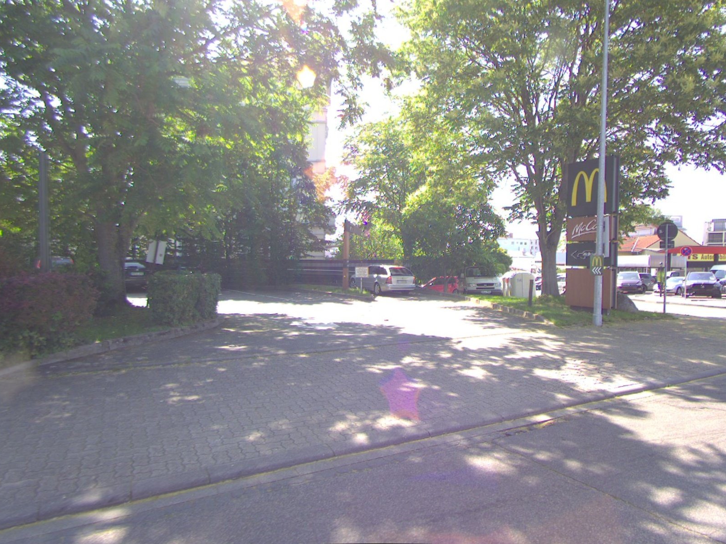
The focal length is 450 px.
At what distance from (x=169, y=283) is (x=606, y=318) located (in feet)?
35.9

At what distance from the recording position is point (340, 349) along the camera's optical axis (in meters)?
7.70

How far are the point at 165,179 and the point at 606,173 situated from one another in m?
11.3

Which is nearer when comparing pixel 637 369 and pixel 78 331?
pixel 637 369

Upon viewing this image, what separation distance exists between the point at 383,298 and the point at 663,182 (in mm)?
11028

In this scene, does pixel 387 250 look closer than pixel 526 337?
No

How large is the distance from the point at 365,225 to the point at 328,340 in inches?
791

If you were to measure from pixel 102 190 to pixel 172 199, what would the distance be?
6.67ft

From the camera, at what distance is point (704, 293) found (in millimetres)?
26536

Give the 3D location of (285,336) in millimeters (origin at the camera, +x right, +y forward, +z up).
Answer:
(-1456, 8442, -1170)

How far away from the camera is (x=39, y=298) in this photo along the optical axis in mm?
6063

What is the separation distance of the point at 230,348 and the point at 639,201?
16.7 meters

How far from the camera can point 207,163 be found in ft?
25.1

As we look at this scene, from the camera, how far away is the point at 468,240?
2421 cm

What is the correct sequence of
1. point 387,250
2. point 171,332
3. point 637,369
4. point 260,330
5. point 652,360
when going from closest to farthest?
1. point 637,369
2. point 652,360
3. point 171,332
4. point 260,330
5. point 387,250

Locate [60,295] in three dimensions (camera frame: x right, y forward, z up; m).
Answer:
(-4.18, 6.37, -0.32)

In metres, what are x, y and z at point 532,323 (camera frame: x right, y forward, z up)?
(4.14, 10.75, -1.21)

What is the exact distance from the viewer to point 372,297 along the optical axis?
1849 cm

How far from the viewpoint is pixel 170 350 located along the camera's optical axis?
6876mm

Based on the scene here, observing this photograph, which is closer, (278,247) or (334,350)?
(334,350)

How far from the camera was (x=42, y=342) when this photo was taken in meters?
6.18

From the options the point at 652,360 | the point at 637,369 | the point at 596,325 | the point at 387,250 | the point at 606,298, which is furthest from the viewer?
the point at 387,250

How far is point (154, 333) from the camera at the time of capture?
318 inches
